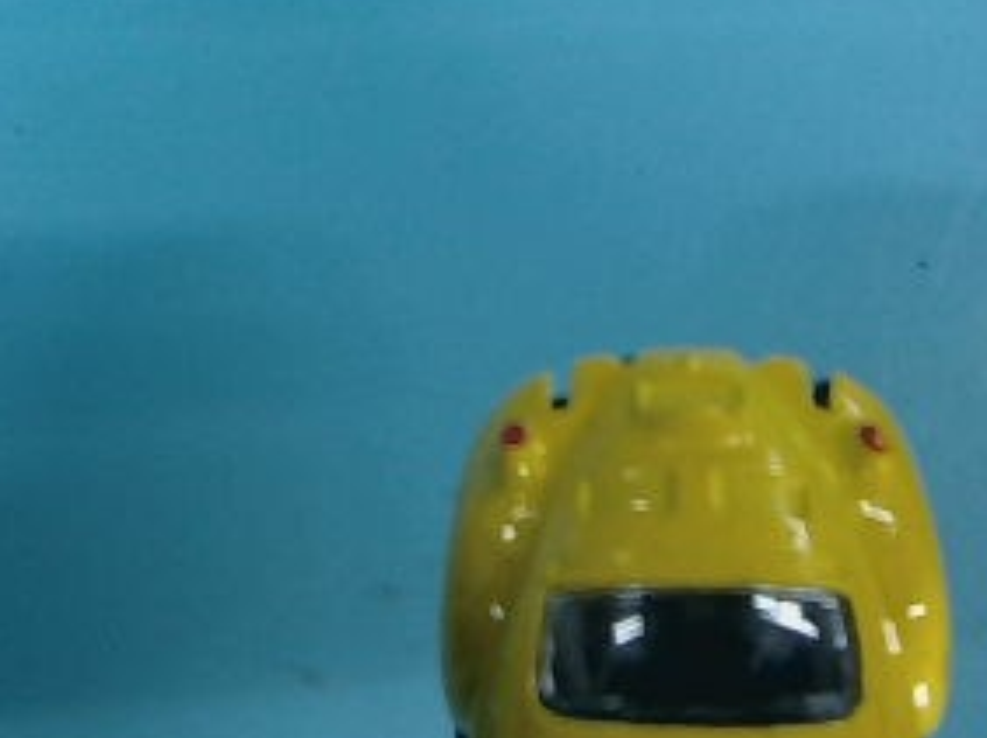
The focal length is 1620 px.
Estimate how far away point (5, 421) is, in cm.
26.2
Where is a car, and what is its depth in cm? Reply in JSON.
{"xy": [698, 599], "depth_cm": 12.9}
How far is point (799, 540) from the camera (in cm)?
13.4
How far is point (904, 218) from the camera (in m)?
0.272
